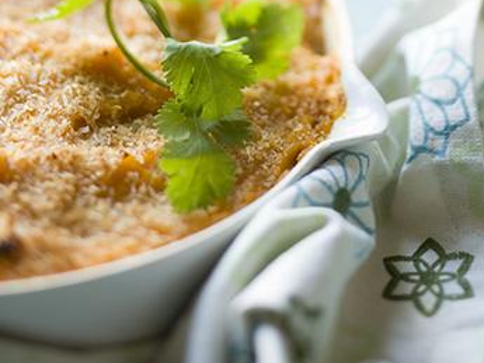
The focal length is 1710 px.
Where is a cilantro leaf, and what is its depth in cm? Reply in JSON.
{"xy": [198, 154], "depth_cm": 44.1}
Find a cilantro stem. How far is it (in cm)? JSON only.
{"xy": [119, 39], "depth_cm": 46.7}
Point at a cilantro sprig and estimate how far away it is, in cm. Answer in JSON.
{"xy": [194, 66], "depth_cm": 45.2}
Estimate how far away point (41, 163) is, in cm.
44.1
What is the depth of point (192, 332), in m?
0.42
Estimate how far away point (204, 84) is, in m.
0.45
